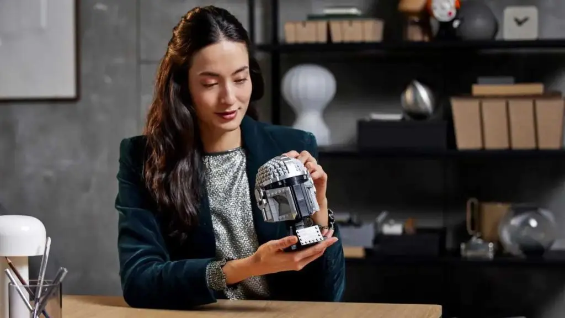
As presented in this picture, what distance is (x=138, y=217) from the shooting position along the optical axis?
1.88 m

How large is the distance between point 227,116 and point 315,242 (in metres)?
0.42

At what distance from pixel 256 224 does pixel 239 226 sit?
0.14ft

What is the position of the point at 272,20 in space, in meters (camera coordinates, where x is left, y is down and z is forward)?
(0.04, -0.55, 3.38)

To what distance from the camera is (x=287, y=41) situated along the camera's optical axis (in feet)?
10.6

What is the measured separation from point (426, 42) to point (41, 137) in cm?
177

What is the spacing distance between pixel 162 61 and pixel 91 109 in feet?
5.89

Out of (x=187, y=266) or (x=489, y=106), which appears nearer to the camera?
(x=187, y=266)

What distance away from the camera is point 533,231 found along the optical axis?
121 inches

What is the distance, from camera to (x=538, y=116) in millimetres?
3074

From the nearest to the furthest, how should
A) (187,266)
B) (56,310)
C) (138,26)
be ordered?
(56,310)
(187,266)
(138,26)

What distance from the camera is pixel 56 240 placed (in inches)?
149

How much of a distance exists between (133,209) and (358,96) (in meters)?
1.76

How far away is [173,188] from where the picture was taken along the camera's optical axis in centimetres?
191

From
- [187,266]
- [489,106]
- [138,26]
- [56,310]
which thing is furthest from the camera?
[138,26]

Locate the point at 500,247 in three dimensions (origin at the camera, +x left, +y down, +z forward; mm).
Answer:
(-828, 337, 3213)

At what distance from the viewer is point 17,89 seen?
3.76 metres

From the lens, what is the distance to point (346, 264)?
10.5 ft

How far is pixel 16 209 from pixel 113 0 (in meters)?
1.04

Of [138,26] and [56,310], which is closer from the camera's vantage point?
[56,310]

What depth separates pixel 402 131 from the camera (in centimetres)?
314

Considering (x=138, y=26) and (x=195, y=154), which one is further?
(x=138, y=26)

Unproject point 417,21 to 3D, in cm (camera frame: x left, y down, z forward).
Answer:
(-51, -52, 317)
